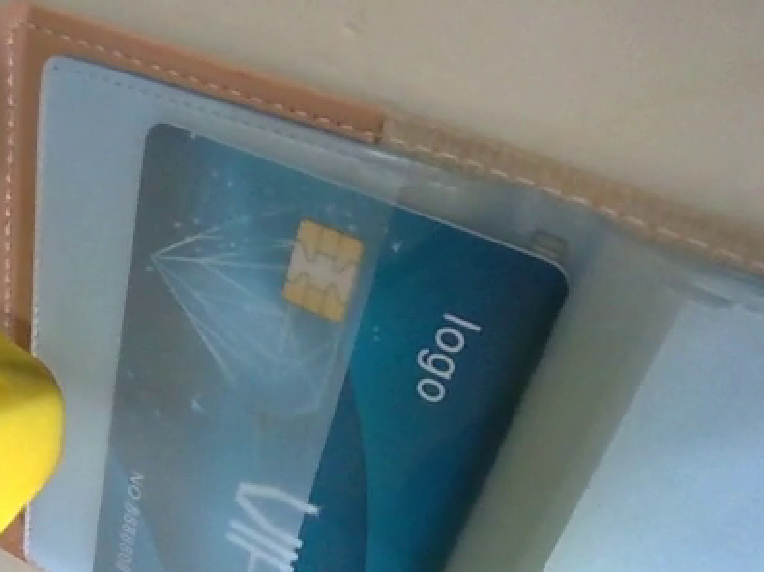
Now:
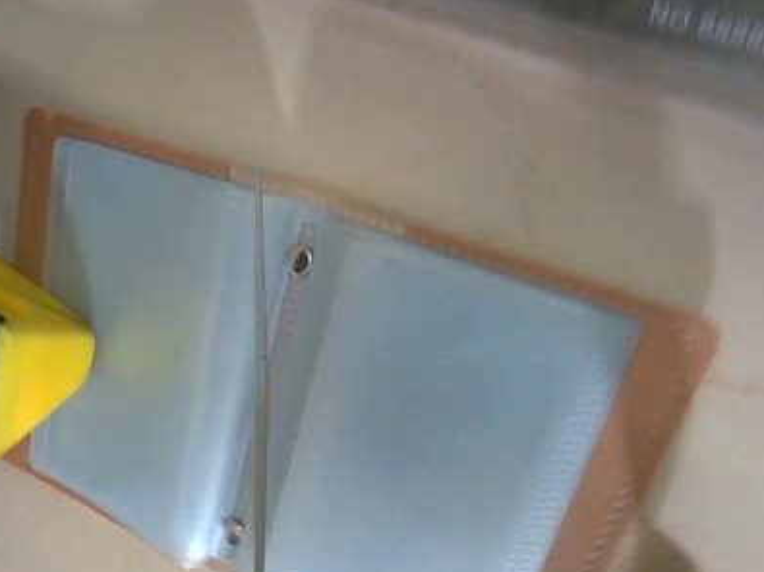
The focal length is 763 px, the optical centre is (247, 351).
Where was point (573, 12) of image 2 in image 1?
out of view
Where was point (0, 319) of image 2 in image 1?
moved
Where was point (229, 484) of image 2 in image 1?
out of view
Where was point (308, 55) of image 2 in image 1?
out of view
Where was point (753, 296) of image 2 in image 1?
out of view
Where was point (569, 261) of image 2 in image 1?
out of view
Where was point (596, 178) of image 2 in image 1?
out of view
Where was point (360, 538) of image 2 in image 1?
out of view
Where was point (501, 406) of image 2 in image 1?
out of view
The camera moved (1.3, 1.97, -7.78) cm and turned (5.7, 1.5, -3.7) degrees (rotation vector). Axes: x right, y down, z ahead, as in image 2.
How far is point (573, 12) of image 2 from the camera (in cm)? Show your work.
Match in image 1: out of view, so can't triangulate
Depth by eye ≈ 12.8 cm
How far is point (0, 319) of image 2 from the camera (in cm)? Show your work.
Match in image 1: it moved, so can't triangulate
Depth by eye ≈ 16.1 cm
